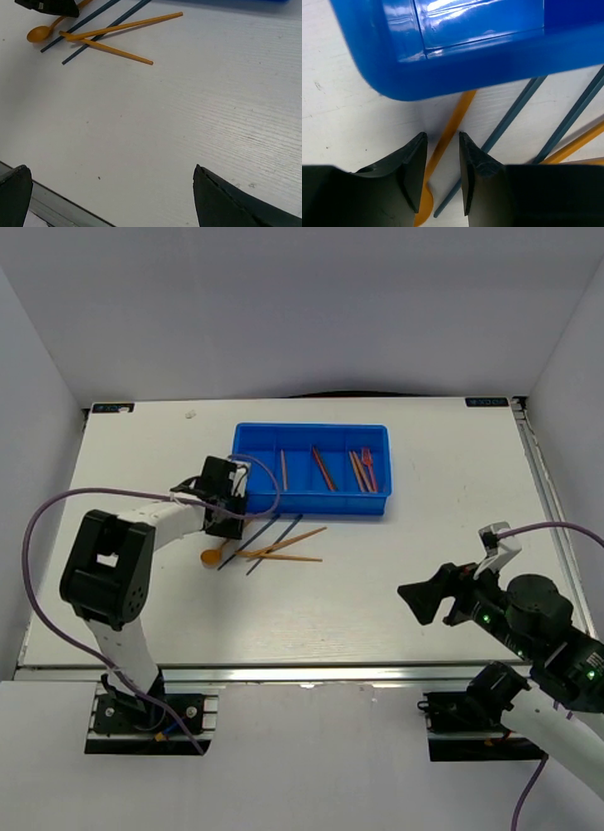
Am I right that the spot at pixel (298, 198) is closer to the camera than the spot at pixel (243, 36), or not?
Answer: Yes.
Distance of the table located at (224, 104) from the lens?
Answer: Around 14.5 in.
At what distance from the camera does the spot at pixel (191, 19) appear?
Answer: Around 17.0 in.
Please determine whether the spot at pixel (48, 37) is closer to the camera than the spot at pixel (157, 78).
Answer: No.
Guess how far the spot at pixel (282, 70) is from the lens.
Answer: Around 14.1 in.
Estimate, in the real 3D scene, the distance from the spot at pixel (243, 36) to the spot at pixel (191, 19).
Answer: Around 3.1 in.
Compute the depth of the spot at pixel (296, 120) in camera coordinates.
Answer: Around 13.1 in.
